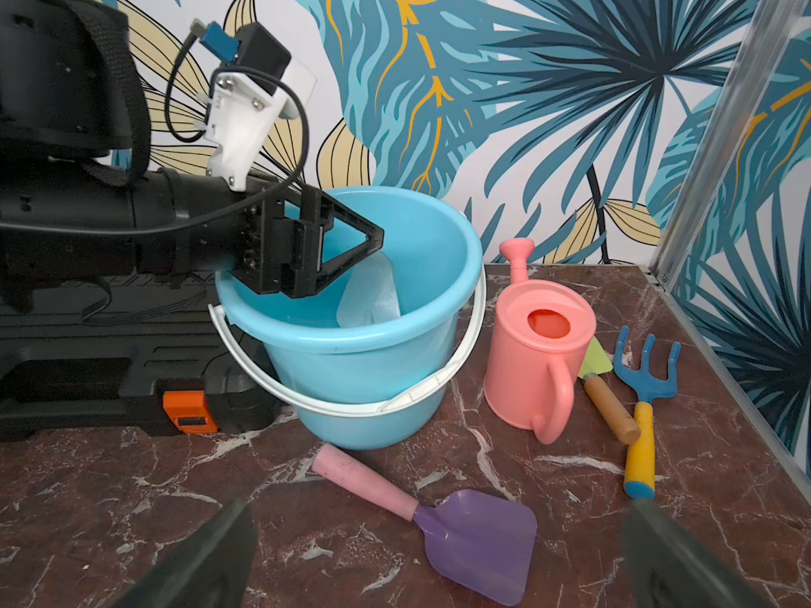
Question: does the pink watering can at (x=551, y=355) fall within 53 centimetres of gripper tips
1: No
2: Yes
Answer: 2

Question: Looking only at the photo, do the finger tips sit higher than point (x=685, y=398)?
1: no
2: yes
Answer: 1

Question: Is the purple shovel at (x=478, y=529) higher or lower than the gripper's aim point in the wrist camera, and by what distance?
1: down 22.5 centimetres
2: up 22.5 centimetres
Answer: 1

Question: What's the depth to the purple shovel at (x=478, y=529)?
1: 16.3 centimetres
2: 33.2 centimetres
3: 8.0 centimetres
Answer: 2

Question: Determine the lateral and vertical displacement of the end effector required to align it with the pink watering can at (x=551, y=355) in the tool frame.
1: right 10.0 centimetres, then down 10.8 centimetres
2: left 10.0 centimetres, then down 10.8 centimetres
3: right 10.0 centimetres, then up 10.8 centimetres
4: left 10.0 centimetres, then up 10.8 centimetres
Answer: 1

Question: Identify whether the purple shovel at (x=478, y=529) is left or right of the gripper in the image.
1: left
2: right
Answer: 2

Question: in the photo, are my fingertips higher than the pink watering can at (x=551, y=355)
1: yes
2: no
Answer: 2

